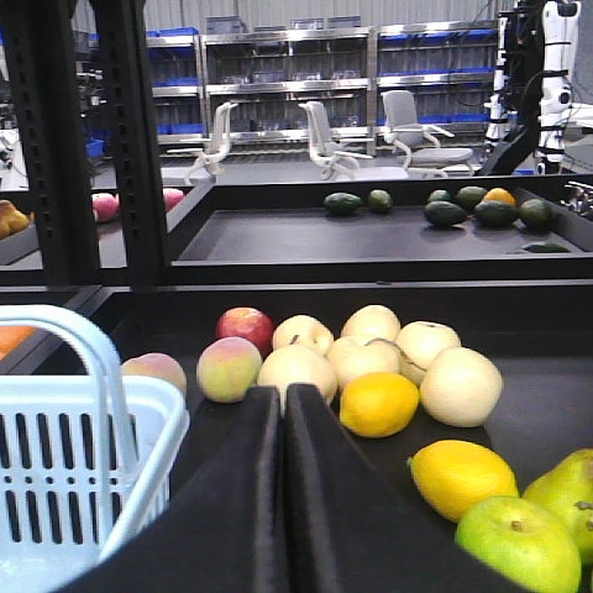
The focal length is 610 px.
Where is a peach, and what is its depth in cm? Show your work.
Location: (229, 363)
Opposite edges: (229, 336), (229, 402)
Size in the image = 402 - 336 = 66 px
Real size ≈ 7.6 cm
Depth = focal length · real size / size in the image = 610 · 7.6 / 66 = 70.2 cm
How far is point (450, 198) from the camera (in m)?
1.522
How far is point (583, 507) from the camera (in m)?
0.404
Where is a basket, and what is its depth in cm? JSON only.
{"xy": [21, 478], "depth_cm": 46.3}
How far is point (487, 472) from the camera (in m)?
0.478
